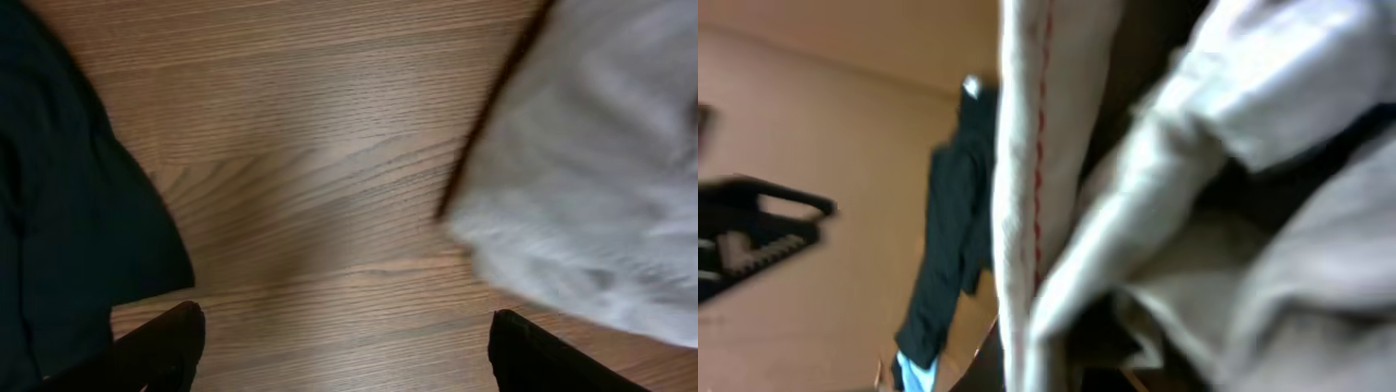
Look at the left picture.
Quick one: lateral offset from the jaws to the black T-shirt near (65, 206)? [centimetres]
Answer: Left: 24.1 centimetres.
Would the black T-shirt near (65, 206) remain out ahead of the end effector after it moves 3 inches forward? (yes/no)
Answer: Yes.
